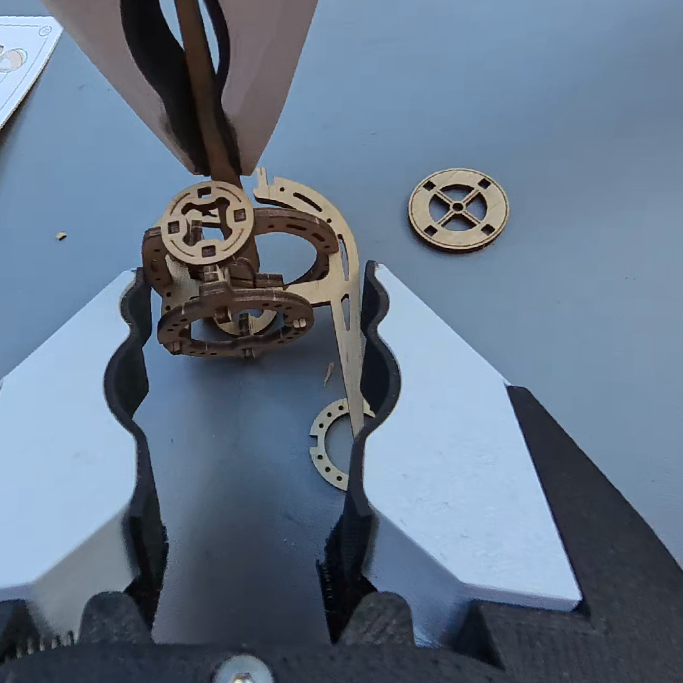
<question>what is distance of point [67, 364] to the camera
A rough figure will do.</question>
<answer>Approx. 9 centimeters</answer>
<question>what is distance of point [639, 165] to the camera
A rough figure will do.</question>
<answer>Approx. 18 centimeters</answer>
<question>what is distance of point [0, 133] to the camera
A rough figure will do.</question>
<answer>Approx. 20 centimeters</answer>
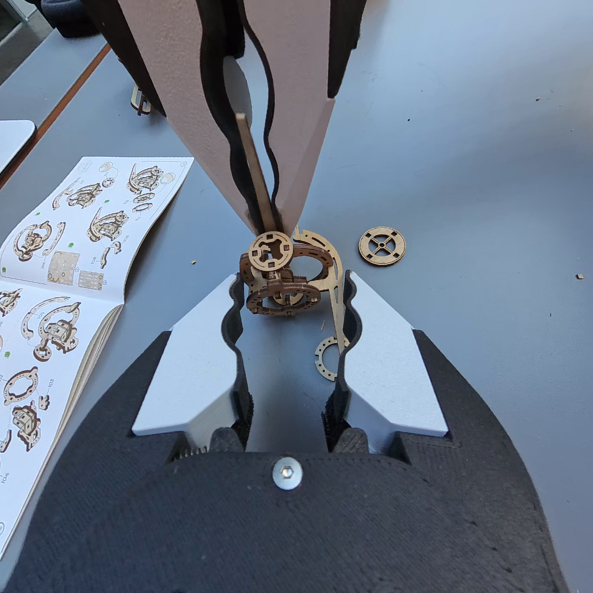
<question>what is distance of point [208, 147] to the camera
A rough figure will do.</question>
<answer>Approx. 10 centimeters</answer>
<question>what is distance of point [25, 517] to the camera
A rough figure will do.</question>
<answer>Approx. 14 centimeters</answer>
<question>what is distance of point [488, 228] to the camera
A rough figure will do.</question>
<answer>Approx. 16 centimeters</answer>
